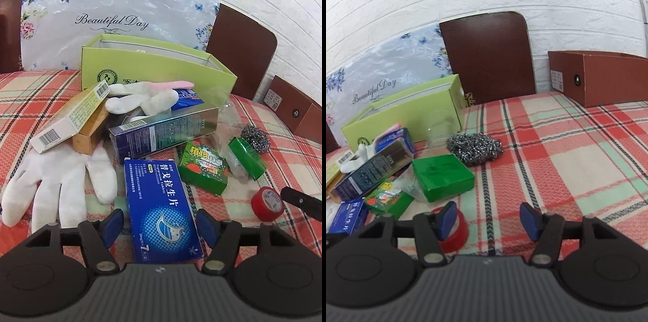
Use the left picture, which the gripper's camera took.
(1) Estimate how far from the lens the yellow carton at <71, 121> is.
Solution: 152 mm
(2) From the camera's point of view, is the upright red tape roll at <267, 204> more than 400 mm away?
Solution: No
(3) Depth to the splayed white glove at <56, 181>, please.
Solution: 159 mm
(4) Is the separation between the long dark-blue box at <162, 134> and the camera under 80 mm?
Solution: No
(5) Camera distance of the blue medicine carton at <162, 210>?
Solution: 155 mm
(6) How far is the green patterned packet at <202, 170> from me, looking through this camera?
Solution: 204 mm
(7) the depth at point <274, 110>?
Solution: 482 mm
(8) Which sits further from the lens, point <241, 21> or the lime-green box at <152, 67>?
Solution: Point <241, 21>
